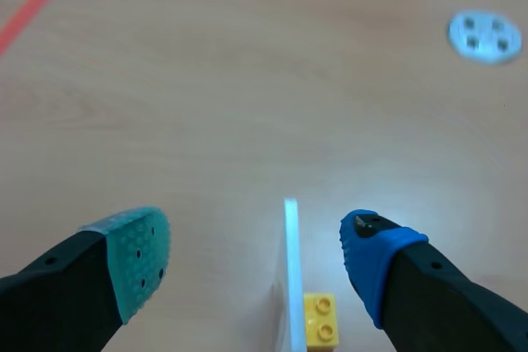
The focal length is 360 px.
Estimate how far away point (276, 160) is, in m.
0.30
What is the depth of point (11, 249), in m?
0.26
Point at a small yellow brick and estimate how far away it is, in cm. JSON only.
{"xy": [319, 312], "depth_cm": 23.3}
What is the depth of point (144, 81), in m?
0.34
